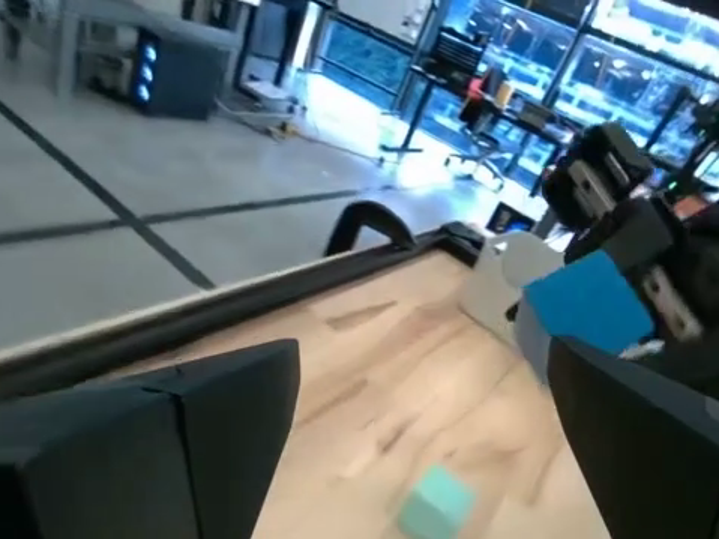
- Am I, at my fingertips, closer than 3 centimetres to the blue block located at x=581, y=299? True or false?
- False
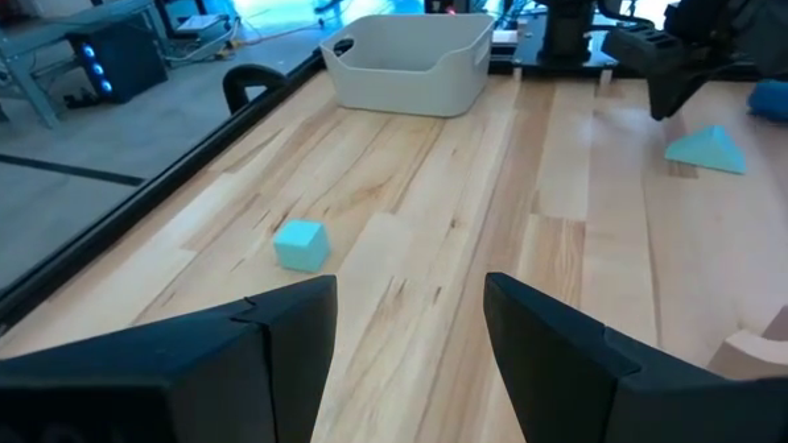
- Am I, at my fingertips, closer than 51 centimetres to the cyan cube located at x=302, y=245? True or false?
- True
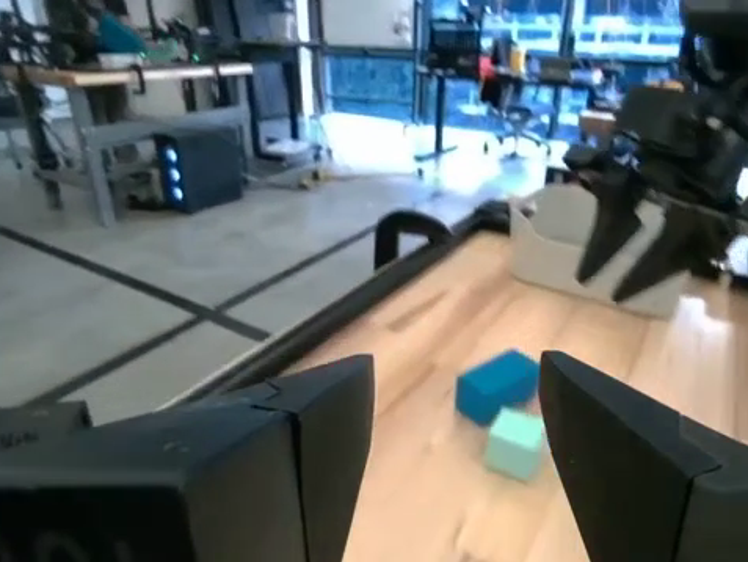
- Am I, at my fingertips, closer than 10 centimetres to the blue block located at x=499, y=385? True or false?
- False
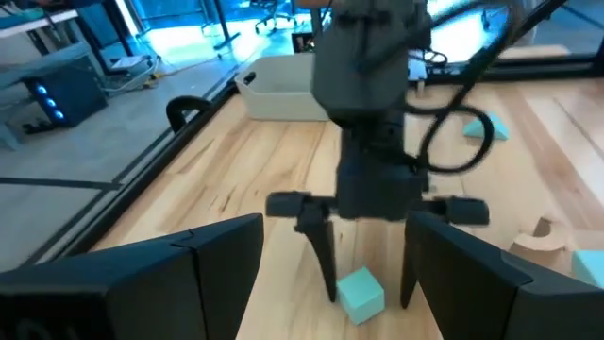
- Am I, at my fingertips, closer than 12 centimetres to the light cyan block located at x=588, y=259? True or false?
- False
